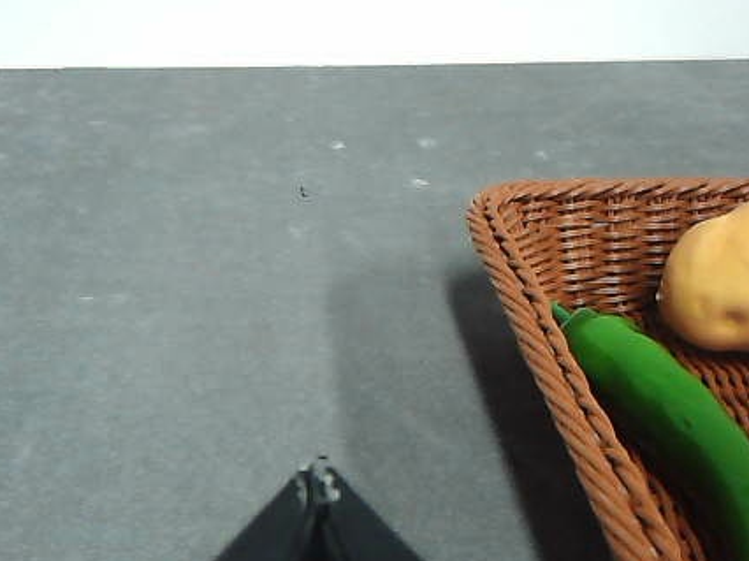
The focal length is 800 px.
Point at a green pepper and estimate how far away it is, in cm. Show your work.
Position in the image: (691, 458)
Edge pixels: (666, 482), (748, 436)
Span in pixels = sqrt((748 - 666)^2 + (482 - 436)^2) = 94 px
Real span: about 3.0 cm
Distance = focal length * real span / span in pixels = 800 * 3.0 / 94 = 25.5 cm
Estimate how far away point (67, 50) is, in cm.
69.1
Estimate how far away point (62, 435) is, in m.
0.313
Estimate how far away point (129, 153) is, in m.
0.547
